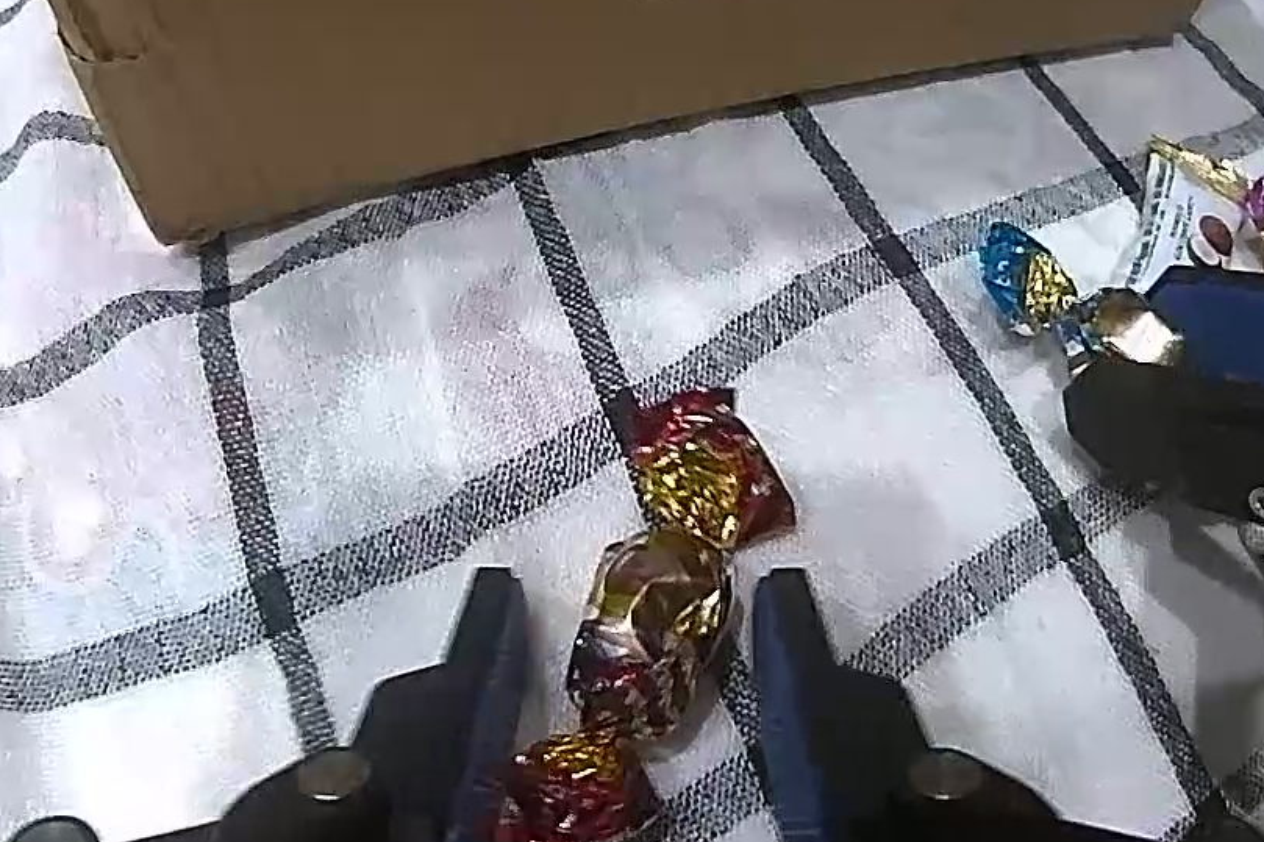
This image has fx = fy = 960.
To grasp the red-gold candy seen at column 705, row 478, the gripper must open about 18 mm.
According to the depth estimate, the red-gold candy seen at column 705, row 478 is 131 mm from the camera.
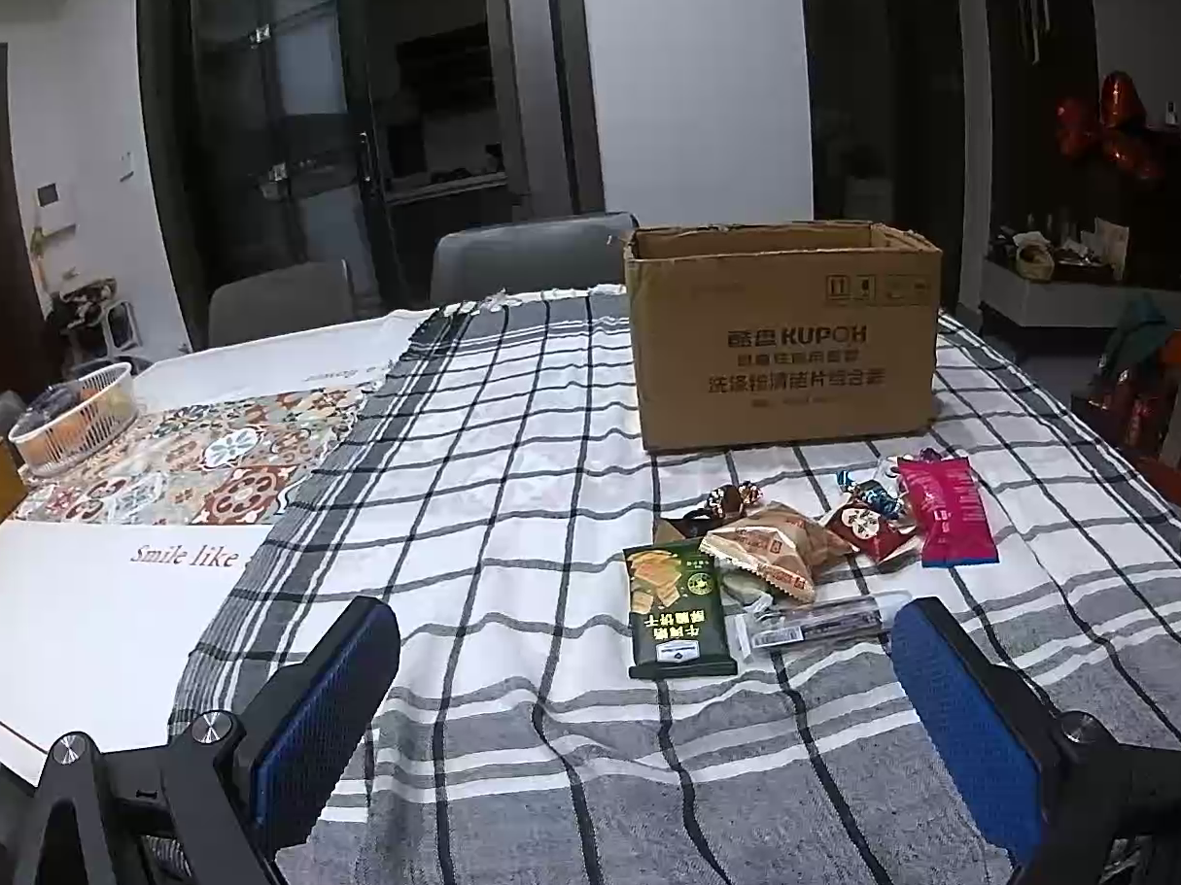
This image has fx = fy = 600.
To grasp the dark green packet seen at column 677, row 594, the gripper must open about 47 mm.
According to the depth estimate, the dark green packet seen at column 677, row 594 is 303 mm from the camera.
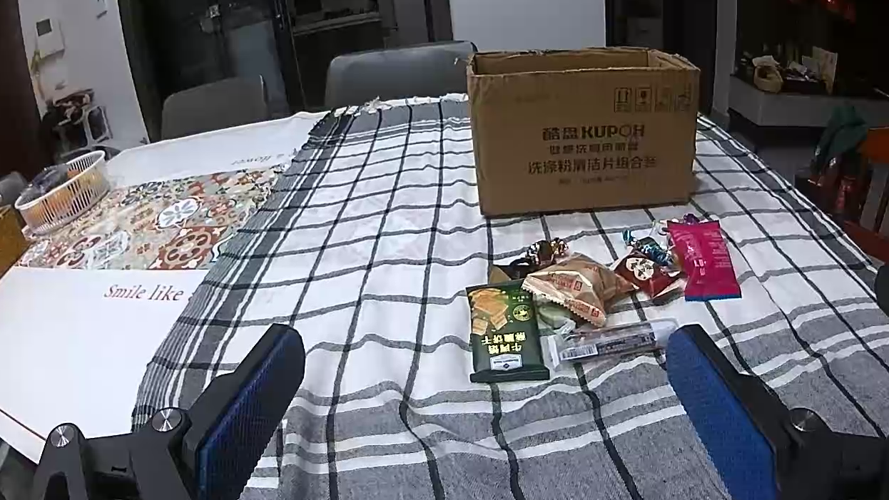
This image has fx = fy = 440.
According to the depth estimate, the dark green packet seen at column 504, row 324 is 301 mm from the camera.
